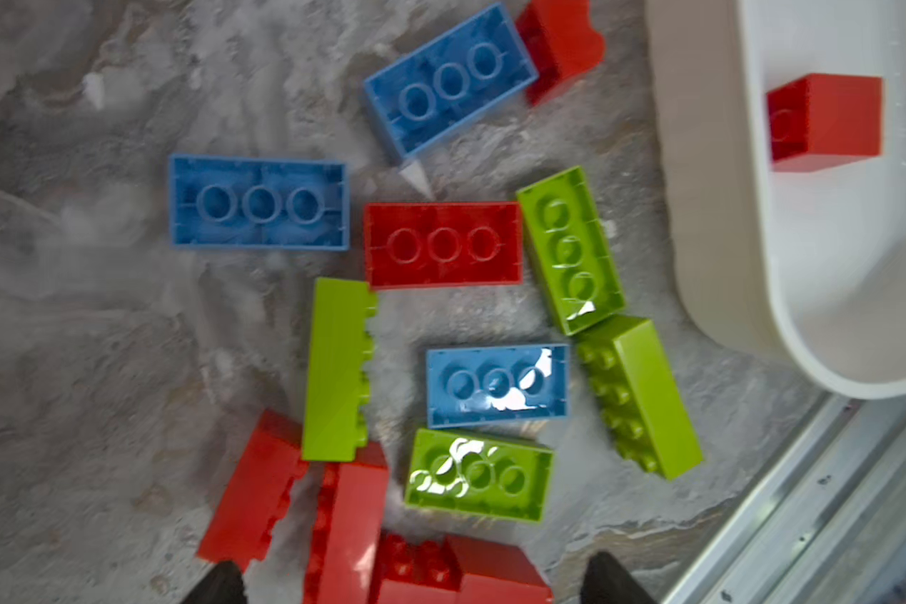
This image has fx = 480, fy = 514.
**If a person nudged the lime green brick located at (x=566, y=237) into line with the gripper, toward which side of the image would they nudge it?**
Left

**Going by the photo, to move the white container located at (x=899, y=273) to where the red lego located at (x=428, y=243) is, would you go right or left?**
Left

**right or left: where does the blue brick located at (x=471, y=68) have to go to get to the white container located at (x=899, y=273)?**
Right

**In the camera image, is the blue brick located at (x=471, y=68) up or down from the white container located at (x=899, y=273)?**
Up

